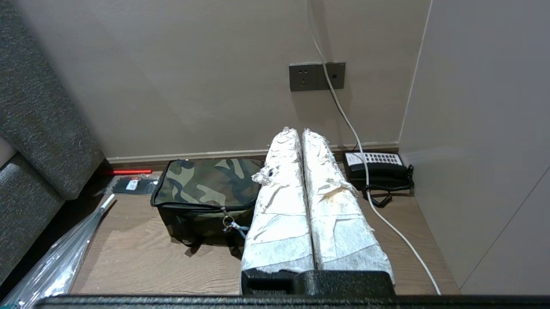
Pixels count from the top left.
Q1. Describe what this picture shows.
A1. A gripper with white-wrapped fingers reaches over a wooden floor where a camouflage bag, a telephone and some plastic packaging lie near a wall with a socket and a white cable.

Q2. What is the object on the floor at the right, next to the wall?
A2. A black telephone

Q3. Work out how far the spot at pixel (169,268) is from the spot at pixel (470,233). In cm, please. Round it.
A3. 79 cm.

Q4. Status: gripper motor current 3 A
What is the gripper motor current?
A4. 3 A

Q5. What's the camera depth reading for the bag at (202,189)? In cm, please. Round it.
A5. 81 cm.

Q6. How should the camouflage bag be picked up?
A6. Grip it gently and lift it slowly, keeping it level in case there is something inside.

